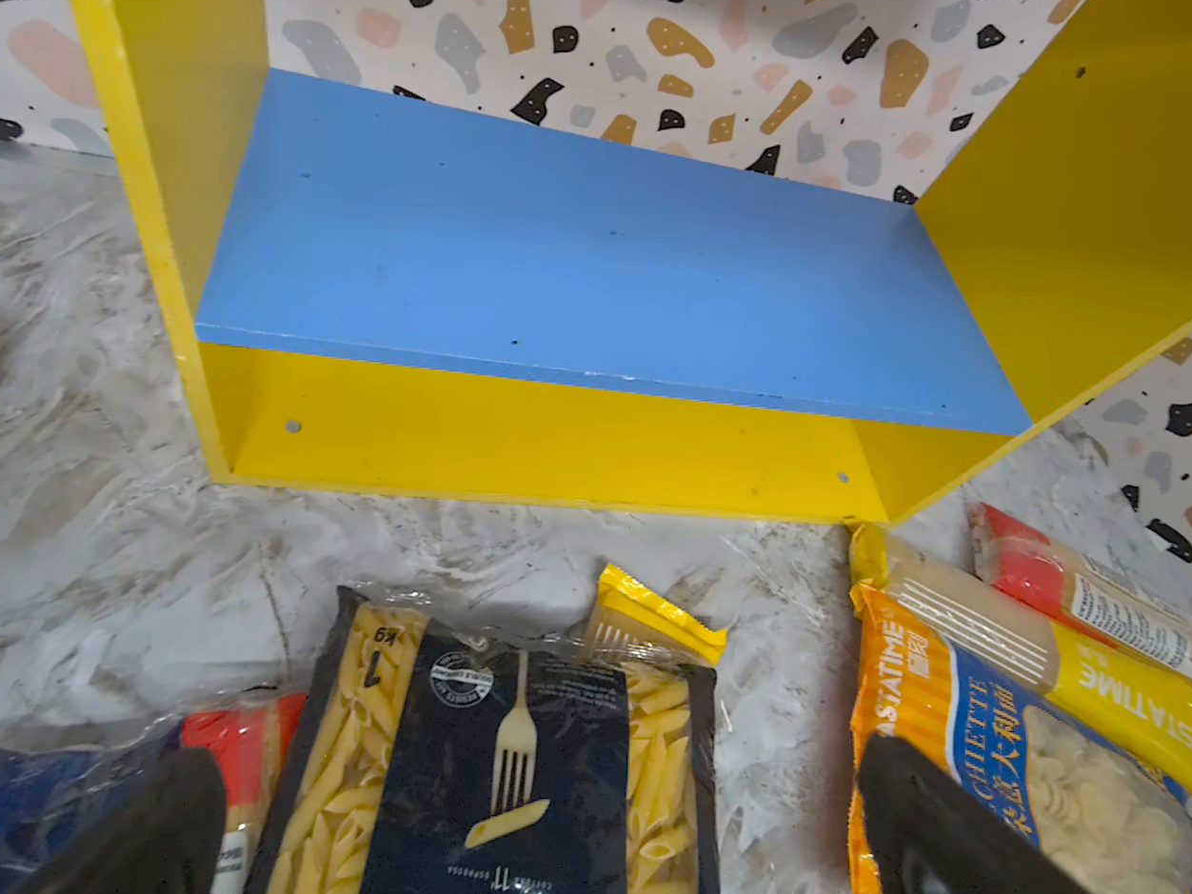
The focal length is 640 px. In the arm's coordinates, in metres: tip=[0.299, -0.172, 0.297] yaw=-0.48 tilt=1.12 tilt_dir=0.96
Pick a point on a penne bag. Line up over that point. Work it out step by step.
Penne bag: pixel (495, 791)
Going straight down, the gripper lands at: (397, 880)
Gap right in the image ≈ 0.038 m
Gap up in the image ≈ 0.030 m
Image right, in the arm's axes = (cos(yaw), sin(yaw)) = (cos(-0.48), sin(-0.48)) = (0.887, -0.462)
Image up, in the arm's axes = (-sin(yaw), cos(yaw)) = (0.462, 0.887)
Move = gap right · image right + gap up · image up = 0.038 · (0.887, -0.462) + 0.030 · (0.462, 0.887) = (0.048, 0.009) m
Goal = tip + move = (0.299, -0.172) + (0.048, 0.009) = (0.347, -0.163) m
Distance to move = √(0.048² + 0.009²) = 0.049 m
Lined up already (within 0.02 m)? 0.049 ≥ 0.02, so no
